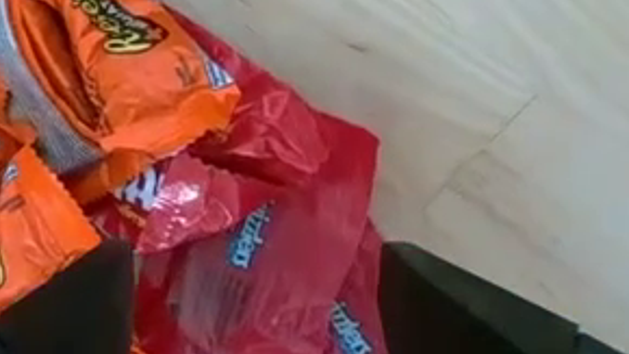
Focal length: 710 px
Measured from the camera, the closer of the spot at <510, 346> and the spot at <480, 122> is the spot at <510, 346>.
The distance from the camera to the spot at <480, 59> comes out to 210 mm.
Straight-line distance, the spot at <480, 122> to the spot at <246, 218>: 73 mm.
The camera depth at the spot at <278, 137> is 189 mm.
Seen from the camera, the spot at <606, 103> lies at a depth of 210 mm.
The spot at <319, 5> is at a depth of 210 mm.
Relative to the camera, the spot at <246, 218> sits at a depth of 206 mm.
